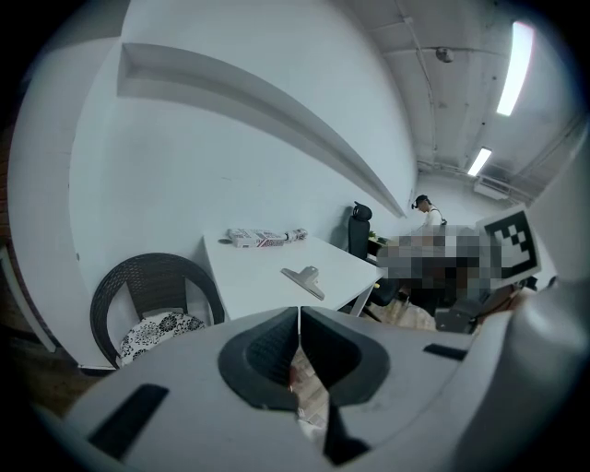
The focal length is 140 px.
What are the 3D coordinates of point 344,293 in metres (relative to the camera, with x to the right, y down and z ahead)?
(0.159, 0.192, 0.428)

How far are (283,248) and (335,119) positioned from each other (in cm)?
82.6

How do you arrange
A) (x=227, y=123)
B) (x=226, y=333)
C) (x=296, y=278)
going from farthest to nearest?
(x=227, y=123)
(x=296, y=278)
(x=226, y=333)

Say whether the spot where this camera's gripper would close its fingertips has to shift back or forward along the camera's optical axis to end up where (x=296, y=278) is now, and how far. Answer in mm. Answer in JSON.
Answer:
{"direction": "forward", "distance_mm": 344}

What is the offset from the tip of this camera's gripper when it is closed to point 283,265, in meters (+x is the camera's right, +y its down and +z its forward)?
(-0.058, 0.062, 0.429)

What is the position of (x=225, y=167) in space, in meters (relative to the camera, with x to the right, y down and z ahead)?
(-0.336, -0.325, 0.580)

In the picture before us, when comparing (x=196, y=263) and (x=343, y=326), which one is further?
(x=196, y=263)

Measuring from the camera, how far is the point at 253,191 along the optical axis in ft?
2.341

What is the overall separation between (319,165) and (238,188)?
612 millimetres

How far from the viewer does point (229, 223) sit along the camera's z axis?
26.91 inches

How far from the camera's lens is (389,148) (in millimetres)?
1318

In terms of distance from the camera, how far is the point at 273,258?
57.2 centimetres

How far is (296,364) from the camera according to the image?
789mm

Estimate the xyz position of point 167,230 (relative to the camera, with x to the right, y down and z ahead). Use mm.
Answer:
(-579, -22, 493)

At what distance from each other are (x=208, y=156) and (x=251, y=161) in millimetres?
211

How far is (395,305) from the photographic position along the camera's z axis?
5.292 feet

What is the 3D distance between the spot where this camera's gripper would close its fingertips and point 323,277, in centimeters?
42.3

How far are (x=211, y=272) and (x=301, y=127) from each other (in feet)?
3.037

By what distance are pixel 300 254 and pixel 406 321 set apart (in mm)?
1767

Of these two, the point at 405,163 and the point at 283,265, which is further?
the point at 405,163

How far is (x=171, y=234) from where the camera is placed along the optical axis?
51.1cm

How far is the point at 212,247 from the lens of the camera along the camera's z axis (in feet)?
1.713

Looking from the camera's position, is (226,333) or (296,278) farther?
(296,278)

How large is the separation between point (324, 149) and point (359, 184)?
68.8 cm

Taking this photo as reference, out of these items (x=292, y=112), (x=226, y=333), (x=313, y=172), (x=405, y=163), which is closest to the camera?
(x=226, y=333)

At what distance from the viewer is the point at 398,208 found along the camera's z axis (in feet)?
8.610

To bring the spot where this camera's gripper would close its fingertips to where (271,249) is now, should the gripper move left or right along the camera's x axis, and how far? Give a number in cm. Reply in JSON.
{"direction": "left", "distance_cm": 12.8}
